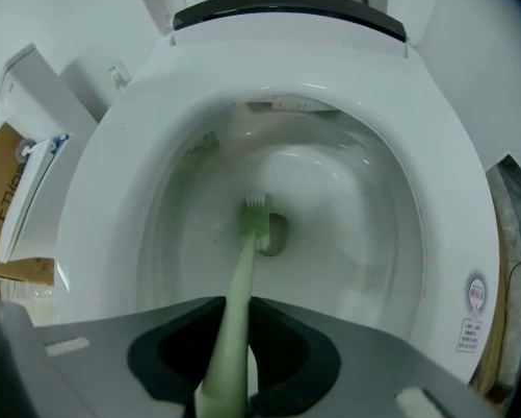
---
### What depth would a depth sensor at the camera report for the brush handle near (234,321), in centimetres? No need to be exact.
roughly 9 cm

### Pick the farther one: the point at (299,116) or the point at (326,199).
the point at (326,199)

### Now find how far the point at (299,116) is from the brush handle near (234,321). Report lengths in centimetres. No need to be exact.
roughly 27 cm

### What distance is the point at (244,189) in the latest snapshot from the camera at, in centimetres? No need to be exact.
roughly 29 cm

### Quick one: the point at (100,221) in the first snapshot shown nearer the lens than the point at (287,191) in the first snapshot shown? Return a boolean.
true

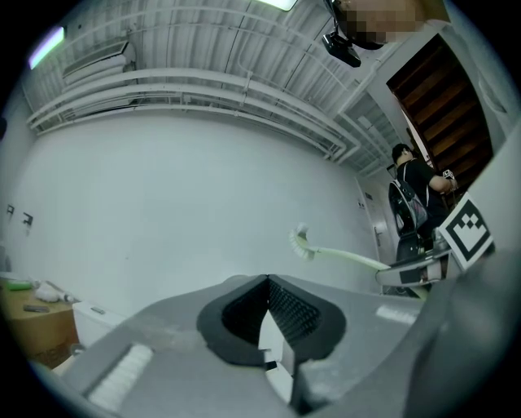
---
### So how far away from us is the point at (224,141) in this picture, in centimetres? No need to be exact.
roughly 107 cm

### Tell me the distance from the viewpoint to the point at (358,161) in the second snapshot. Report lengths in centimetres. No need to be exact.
roughly 195 cm

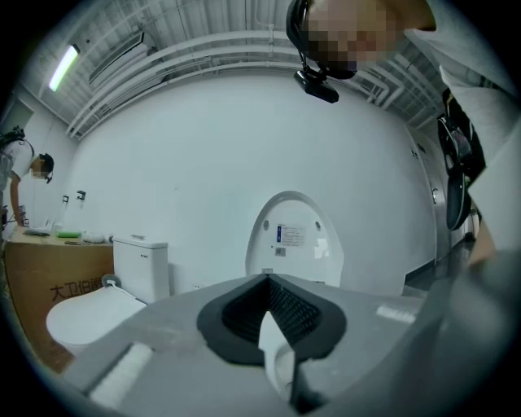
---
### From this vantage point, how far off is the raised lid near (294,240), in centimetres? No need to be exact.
roughly 56 cm

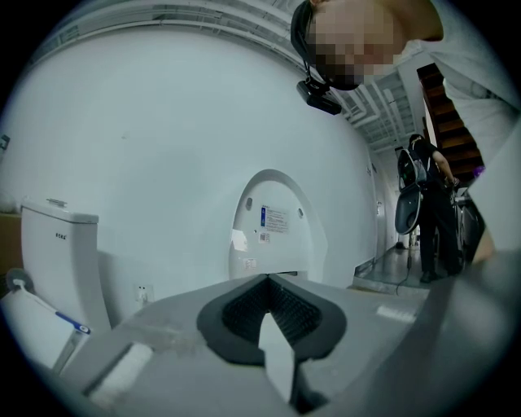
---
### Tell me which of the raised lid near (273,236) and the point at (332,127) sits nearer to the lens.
the raised lid near (273,236)

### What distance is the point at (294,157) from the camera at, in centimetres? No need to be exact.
roughly 70 cm

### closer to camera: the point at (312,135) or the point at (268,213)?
the point at (268,213)

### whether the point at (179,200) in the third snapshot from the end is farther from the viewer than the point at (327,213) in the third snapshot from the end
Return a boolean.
false

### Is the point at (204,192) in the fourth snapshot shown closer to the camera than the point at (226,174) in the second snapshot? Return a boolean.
true

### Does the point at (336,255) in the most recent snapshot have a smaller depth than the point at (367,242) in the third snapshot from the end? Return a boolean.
true

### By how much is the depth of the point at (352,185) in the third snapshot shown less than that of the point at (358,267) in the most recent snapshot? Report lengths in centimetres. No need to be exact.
38 cm

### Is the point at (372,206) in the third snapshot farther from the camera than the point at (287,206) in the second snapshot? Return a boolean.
false

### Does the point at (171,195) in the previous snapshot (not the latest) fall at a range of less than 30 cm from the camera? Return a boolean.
false

